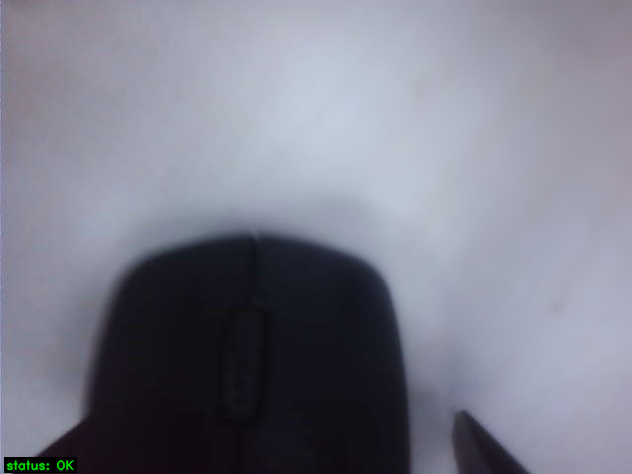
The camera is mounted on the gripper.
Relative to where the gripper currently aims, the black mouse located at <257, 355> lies 0.5 cm to the left and 1.3 cm up.
